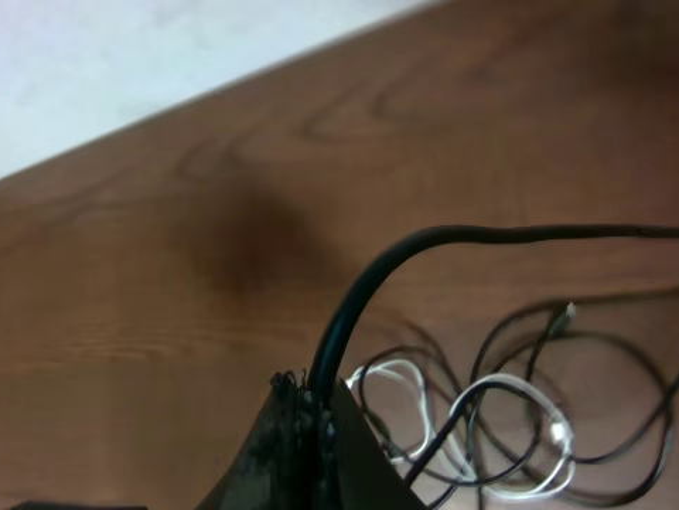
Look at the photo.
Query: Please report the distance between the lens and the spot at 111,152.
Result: about 69.2 centimetres
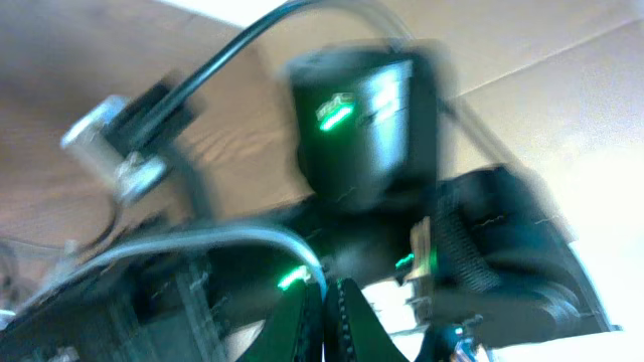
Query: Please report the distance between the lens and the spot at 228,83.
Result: about 75.3 centimetres
